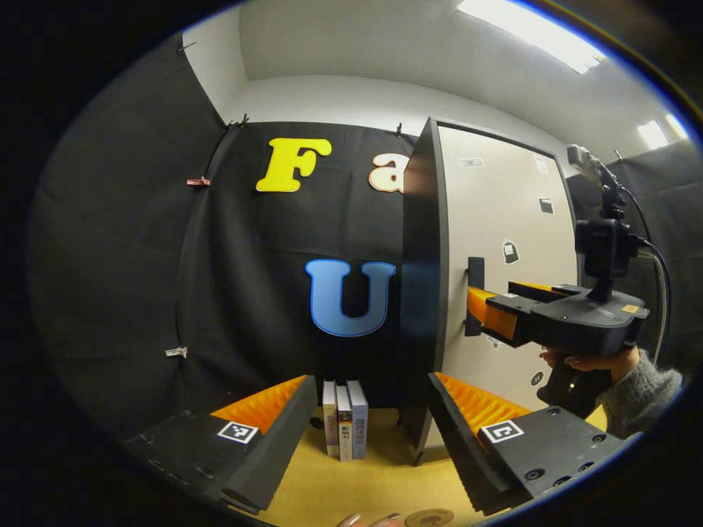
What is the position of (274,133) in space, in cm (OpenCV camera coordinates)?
(-37.6, -69.7, 91.2)

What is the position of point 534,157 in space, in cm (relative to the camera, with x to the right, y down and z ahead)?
(48.0, -32.9, 42.1)

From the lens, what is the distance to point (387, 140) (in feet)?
3.270

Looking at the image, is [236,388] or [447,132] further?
[236,388]

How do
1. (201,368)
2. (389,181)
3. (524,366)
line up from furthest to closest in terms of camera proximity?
(389,181), (201,368), (524,366)

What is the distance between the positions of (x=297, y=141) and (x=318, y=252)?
1.984 feet

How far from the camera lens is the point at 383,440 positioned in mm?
520

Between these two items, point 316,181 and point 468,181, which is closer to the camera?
point 468,181

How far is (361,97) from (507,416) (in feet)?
5.212

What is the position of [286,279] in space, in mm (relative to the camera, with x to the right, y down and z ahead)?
(-232, 66, 812)

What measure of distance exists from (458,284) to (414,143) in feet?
3.153

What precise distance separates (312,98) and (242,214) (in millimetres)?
907

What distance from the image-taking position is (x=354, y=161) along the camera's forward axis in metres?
0.944

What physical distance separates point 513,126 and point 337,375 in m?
2.283

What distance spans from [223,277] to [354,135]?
92.3 cm

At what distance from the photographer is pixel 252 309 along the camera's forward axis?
0.773m

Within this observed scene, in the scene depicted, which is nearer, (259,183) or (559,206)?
(559,206)

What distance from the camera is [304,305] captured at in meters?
0.807

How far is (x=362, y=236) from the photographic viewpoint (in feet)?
2.872

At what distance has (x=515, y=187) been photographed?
0.413m

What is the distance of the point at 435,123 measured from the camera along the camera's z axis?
44.9cm

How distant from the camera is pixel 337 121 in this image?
1.003m

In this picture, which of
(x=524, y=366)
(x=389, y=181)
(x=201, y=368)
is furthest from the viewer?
(x=389, y=181)
